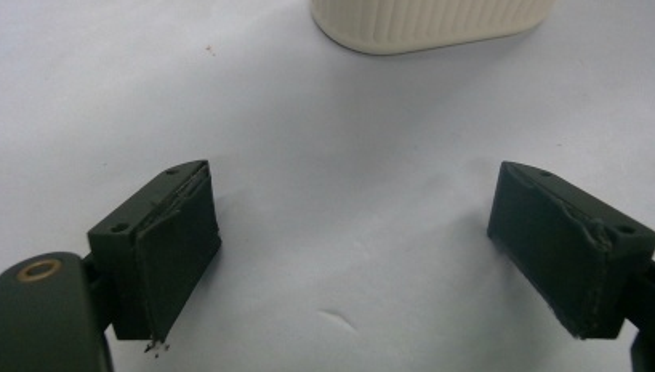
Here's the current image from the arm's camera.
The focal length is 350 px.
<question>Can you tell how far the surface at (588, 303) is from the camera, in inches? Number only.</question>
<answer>2.5</answer>
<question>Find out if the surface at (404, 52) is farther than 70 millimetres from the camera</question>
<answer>yes</answer>
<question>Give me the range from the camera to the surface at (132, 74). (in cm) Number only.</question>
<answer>12.6</answer>
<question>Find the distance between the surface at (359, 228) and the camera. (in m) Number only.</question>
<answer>0.103</answer>
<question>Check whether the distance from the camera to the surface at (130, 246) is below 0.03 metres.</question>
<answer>no</answer>
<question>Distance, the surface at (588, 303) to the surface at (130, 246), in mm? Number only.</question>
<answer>83</answer>
